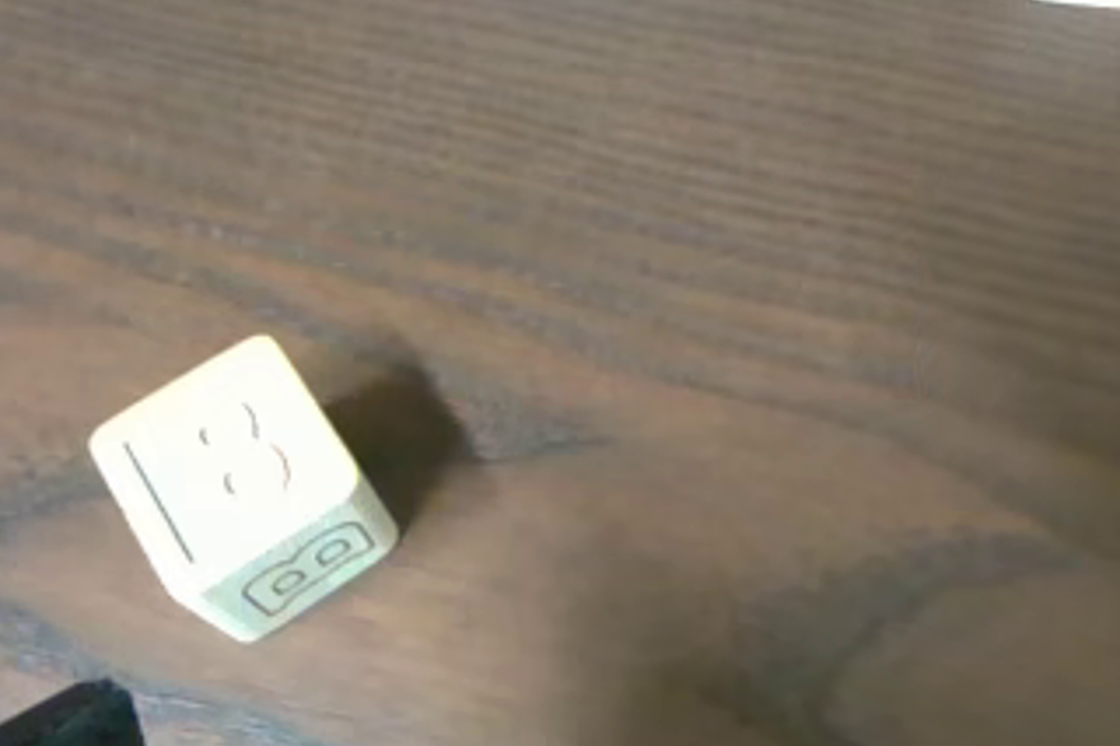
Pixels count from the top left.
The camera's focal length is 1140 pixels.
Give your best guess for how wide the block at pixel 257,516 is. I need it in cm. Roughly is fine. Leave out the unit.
3
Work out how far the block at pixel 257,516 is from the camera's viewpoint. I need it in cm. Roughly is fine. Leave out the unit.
16
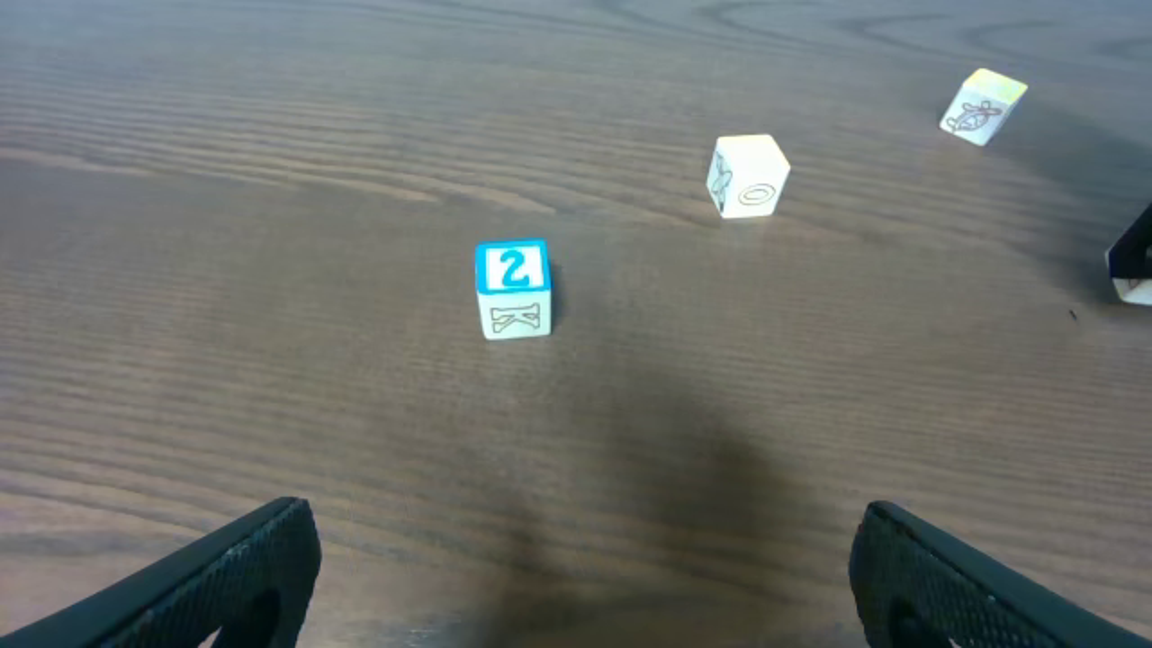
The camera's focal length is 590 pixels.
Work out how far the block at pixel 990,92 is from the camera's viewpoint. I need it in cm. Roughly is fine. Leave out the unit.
34
